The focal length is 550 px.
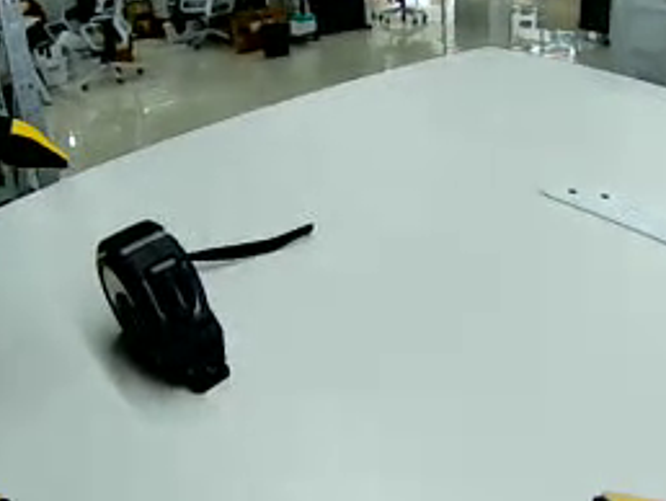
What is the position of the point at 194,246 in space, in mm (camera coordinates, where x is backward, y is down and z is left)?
(-466, -3, 120)

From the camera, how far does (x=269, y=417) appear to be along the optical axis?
0.988 ft

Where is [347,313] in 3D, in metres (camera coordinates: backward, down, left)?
(-0.378, 0.044, -0.010)

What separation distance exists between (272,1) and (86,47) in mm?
1860

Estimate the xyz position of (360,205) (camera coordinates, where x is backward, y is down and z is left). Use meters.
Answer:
(-0.514, -0.042, -0.026)

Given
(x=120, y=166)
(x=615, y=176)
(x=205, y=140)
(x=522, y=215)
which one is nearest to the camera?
(x=522, y=215)

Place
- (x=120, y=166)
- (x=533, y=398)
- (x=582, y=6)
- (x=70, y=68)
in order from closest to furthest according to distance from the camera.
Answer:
1. (x=533, y=398)
2. (x=120, y=166)
3. (x=70, y=68)
4. (x=582, y=6)

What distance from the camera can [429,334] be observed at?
0.35 meters

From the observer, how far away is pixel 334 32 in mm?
5141

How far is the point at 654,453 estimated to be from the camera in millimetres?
253

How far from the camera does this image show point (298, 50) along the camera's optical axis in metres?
4.57

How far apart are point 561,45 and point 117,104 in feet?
12.19

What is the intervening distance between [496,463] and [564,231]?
0.26m

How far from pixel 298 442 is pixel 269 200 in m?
0.29

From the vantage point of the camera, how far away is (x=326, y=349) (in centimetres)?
34.8

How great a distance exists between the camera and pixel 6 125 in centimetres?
30.7

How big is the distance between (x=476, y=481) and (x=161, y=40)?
5.89m

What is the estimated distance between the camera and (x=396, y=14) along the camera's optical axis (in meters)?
5.32

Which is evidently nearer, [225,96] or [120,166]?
[120,166]

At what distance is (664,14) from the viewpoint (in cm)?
90.3

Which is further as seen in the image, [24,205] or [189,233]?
[24,205]

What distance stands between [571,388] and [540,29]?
527.6cm

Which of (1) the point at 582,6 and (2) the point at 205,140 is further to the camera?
(1) the point at 582,6
